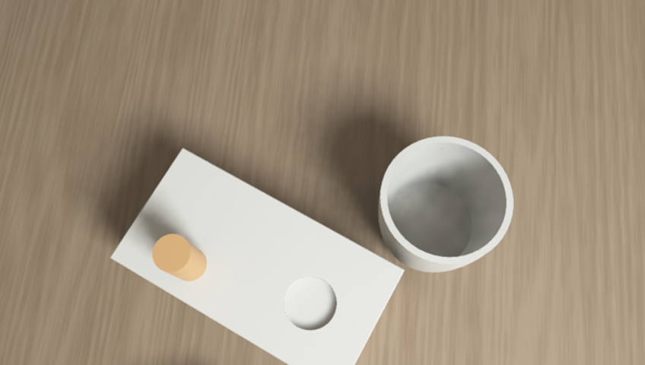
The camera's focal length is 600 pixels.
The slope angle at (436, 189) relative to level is 0°.
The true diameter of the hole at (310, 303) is 3.2 centimeters.
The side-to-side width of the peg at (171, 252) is 2.1 centimeters.
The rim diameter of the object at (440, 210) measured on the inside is 7.1 centimeters.
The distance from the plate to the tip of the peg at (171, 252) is 4.2 centimeters.
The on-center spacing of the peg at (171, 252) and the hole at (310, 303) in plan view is 7.9 centimeters.
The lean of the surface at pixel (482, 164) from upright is 1°.
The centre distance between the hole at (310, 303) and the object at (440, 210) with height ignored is 10.2 centimeters.
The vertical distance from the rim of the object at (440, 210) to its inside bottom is 7.3 centimeters.
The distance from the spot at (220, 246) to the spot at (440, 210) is 16.2 centimeters.
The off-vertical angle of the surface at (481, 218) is 6°.
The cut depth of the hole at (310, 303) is 0.5 centimeters.
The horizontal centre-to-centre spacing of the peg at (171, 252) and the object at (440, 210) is 16.2 centimeters.
